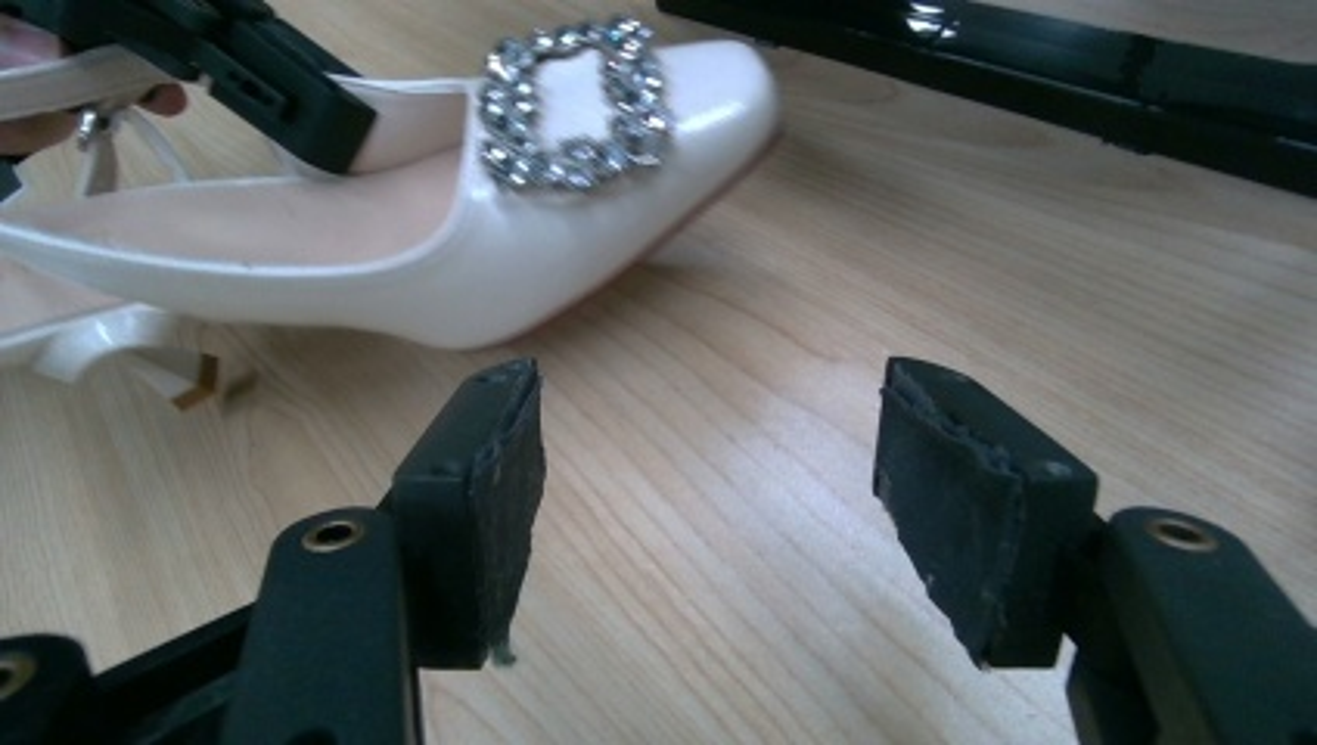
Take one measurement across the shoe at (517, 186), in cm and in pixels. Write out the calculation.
True size ≈ 16.6 cm
Endpoints: (77, 282), (773, 132)
Apparent size = sqrt((773 - 77)^2 + (282 - 132)^2) = 712 px
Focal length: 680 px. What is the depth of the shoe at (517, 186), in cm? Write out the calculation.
Distance = focal length * true size / apparent size = 680 * 16.6 / 712 = 15.9 cm
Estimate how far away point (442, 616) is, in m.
0.072
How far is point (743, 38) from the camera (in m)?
0.259
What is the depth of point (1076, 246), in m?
0.173
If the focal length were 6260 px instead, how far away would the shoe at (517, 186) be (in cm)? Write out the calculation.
Distance = focal length * true size / apparent size = 6260 * 16.6 / 712 = 145.9 cm
